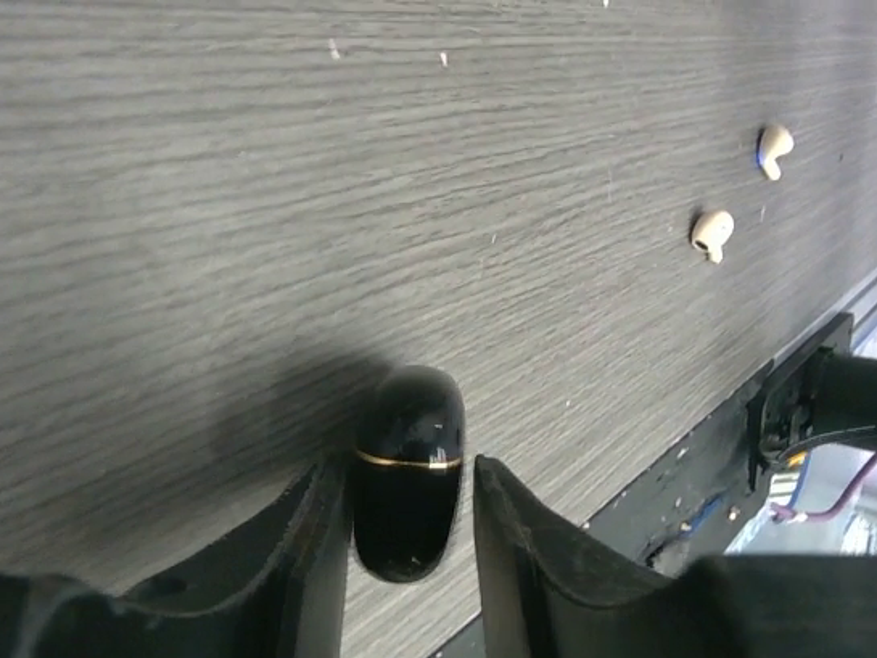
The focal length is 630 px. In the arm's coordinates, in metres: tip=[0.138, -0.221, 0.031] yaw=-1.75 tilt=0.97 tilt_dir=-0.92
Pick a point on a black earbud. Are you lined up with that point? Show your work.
Black earbud: at (409, 454)
Where the gripper would land if it went straight down: (358, 448)
Error right in the picture ≈ -0.017 m (as if seen from straight overhead; perspective puts the point's pixel right of the landing spot)
Error up in the picture ≈ 0.011 m
Picture right, in the arm's axes = (cos(yaw), sin(yaw)) = (cos(-1.75), sin(-1.75)) = (-0.178, -0.984)
Picture up, in the arm's axes = (-sin(yaw), cos(yaw)) = (0.984, -0.178)
Move = error right * picture right + error up * picture up = -0.017 * (-0.178, -0.984) + 0.011 * (0.984, -0.178) = (0.014, 0.015) m
Target = tip + move = (0.138, -0.221) + (0.014, 0.015) = (0.152, -0.206) m
Distance to move = sqrt(0.014^2 + 0.015^2) = 0.021 m
Lined up (within 0.02 m)? 0.021 >= 0.02, so no
